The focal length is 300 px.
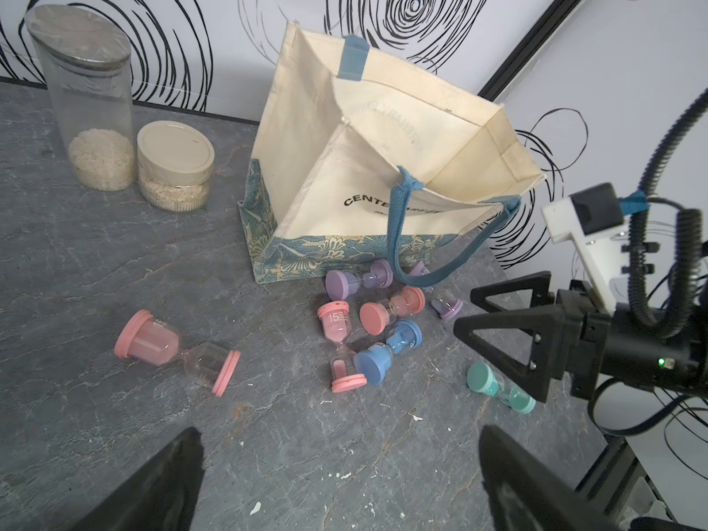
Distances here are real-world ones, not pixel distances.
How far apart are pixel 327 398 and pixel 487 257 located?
0.516m

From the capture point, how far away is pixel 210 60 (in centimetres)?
46.2

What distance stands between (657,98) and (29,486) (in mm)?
934

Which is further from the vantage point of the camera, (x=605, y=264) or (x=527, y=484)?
(x=605, y=264)

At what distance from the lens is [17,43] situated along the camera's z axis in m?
0.355

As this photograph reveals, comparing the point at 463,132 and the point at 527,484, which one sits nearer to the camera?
the point at 527,484

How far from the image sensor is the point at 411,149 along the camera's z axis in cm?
46.8

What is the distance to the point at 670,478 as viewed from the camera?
1.855 ft

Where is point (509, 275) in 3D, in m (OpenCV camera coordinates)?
(0.387, 0.025, 0.761)

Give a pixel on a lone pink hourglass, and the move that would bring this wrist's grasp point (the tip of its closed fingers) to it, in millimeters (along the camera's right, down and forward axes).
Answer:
(177, 351), offset (-179, 33, 204)

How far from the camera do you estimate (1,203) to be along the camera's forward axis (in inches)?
11.15

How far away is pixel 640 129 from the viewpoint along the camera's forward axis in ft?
1.834

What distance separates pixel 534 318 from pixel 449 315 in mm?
285

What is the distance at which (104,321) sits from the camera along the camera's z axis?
0.280 metres

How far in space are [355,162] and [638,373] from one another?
269mm

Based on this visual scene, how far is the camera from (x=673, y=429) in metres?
0.557

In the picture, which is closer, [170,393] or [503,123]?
[170,393]

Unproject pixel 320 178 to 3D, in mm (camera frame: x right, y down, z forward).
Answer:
(-33, -77, 282)
